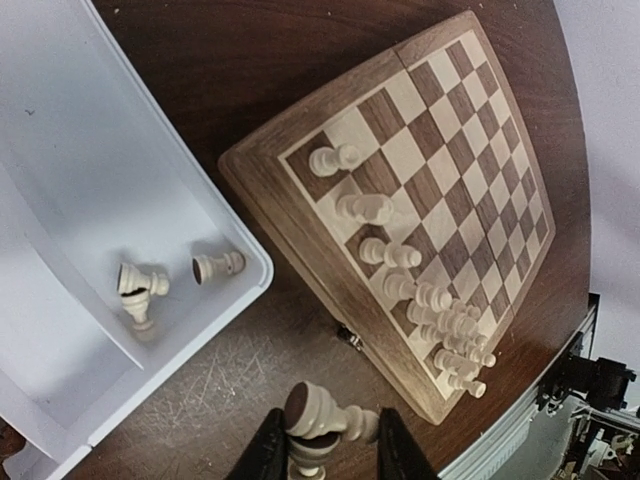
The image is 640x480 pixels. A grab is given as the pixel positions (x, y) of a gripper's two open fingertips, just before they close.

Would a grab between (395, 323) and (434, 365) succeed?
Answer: No

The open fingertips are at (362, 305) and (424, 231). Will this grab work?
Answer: No

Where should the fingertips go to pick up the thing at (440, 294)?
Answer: [[441, 271], [441, 344]]

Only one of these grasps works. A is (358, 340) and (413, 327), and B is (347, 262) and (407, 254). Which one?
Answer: B

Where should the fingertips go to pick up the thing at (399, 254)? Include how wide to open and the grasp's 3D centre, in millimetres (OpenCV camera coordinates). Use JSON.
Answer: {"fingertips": [[359, 275], [396, 227]], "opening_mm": 39, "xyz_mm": [29, 1, 201]}

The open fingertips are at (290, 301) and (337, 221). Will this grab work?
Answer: No

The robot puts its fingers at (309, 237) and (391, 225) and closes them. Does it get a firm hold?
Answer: No

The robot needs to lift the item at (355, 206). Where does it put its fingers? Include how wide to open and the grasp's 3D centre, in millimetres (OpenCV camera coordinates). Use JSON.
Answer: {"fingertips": [[337, 184], [367, 233]], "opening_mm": 35, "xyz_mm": [14, -23, 190]}

